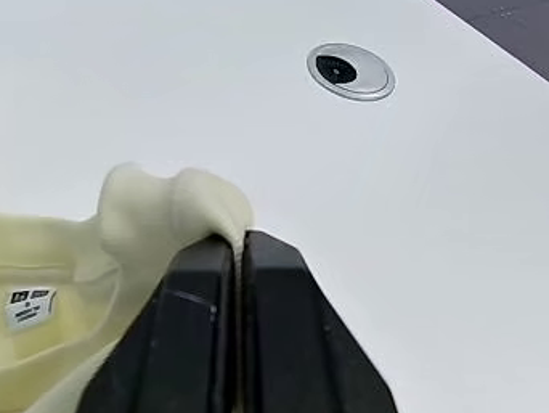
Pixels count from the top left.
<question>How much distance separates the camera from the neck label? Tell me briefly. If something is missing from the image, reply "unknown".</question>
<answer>It's about 16.9 cm away.</answer>
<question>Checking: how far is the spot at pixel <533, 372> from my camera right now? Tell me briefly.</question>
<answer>Roughly 21.3 cm.</answer>
